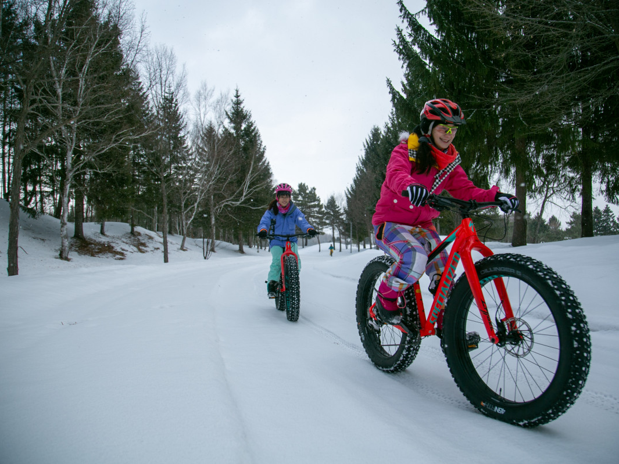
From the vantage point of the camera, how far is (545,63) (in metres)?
6.42

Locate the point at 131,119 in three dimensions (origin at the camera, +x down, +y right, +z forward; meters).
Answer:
(-6.78, -10.74, 18.23)

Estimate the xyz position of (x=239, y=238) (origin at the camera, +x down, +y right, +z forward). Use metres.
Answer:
(0.69, -7.41, 32.00)

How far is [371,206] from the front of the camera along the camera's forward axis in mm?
27833

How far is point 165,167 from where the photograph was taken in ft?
68.4

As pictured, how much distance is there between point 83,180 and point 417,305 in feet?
67.7

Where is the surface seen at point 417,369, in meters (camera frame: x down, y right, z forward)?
(1.10, 0.88, 2.35)

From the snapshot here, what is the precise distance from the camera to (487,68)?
866 centimetres

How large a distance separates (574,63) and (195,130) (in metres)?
20.8

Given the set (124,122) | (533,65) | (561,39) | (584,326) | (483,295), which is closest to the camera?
(584,326)

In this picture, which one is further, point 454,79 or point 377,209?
point 454,79

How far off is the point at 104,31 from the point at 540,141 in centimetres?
1572

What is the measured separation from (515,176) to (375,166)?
2405 centimetres

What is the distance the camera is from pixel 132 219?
2331cm

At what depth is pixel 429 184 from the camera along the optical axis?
7.87 ft

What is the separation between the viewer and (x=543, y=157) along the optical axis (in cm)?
1101

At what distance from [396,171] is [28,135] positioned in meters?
17.9

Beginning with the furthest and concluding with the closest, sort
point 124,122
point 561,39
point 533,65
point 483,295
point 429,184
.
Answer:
point 124,122, point 533,65, point 561,39, point 429,184, point 483,295

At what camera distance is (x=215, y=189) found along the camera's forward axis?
25135 millimetres

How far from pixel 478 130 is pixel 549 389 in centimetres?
979

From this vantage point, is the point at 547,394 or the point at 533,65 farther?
the point at 533,65

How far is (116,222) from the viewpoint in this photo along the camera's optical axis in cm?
2696

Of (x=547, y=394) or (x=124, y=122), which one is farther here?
(x=124, y=122)
